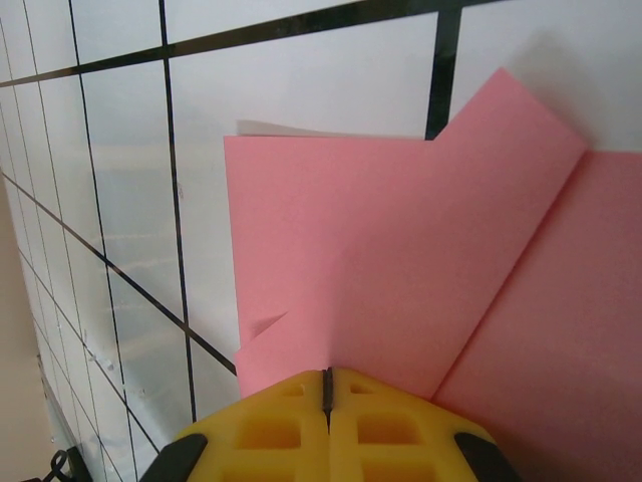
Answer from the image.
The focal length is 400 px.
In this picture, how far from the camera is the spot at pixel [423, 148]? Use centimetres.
6.6 cm
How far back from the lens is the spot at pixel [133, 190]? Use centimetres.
17.0 cm
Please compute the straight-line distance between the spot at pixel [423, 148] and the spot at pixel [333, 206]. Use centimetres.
2.4 cm
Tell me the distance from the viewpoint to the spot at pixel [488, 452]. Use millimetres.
58 mm
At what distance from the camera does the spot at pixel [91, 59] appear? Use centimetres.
17.7 cm
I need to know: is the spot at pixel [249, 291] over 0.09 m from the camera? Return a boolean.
true
